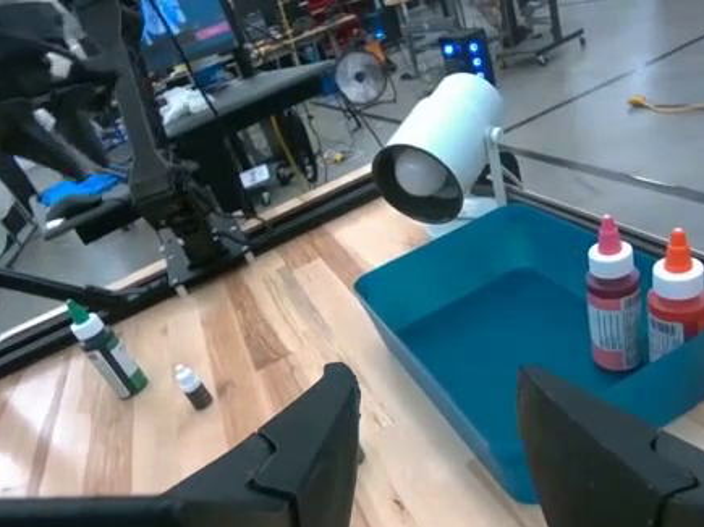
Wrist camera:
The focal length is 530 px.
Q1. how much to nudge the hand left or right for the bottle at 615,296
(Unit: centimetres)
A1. I'd say 14.1cm to the right.

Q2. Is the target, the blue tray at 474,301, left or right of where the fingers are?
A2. Easy: right.

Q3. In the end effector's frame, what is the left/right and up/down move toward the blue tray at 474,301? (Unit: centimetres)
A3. Move 7.5cm to the right and 13.6cm down.

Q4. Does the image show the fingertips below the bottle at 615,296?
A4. Yes.

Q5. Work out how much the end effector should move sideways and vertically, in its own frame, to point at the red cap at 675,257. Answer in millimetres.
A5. Shift 159mm to the right and 33mm down.

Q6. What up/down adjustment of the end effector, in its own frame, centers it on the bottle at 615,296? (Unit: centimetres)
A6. It's 7.0cm down in the gripper's frame.

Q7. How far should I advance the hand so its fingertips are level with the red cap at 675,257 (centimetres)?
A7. I'd say 20.3cm.

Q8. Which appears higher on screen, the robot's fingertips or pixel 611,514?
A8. In the picture, the robot's fingertips appear higher than pixel 611,514.

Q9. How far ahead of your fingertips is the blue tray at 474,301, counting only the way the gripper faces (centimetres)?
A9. Looks like 39.5cm.

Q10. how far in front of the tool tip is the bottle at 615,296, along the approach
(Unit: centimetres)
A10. Estimated 23.4cm.

